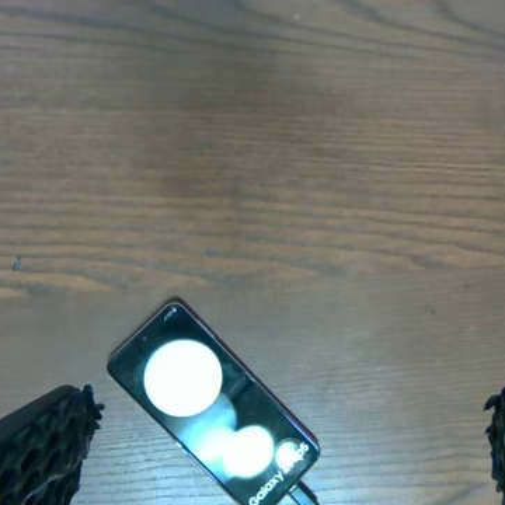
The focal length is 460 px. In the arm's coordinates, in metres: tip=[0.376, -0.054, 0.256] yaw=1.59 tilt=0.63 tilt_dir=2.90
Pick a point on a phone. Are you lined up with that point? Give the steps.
Phone: at (173, 365)
Where the gripper would land, going straight down: (228, 348)
Gap right in the picture ~ -0.039 m
Gap up in the picture ~ -0.013 m
Picture right, in the arm's axes = (cos(yaw), sin(yaw)) = (cos(1.59), sin(1.59)) = (-0.019, 1.000)
Picture up, in the arm's axes = (-sin(yaw), cos(yaw)) = (-1.000, -0.019)
Move = gap right * picture right + gap up * picture up = -0.039 * (-0.019, 1.000) + (-0.013) * (-1.000, -0.019) = (0.014, -0.039) m
Target = tip + move = (0.376, -0.054) + (0.014, -0.039) = (0.390, -0.093) m
Length of the move = sqrt(0.014**2 + (-0.039)**2) = 0.041 m
Lined up (within 0.02 m)? 0.041 >= 0.02, so no
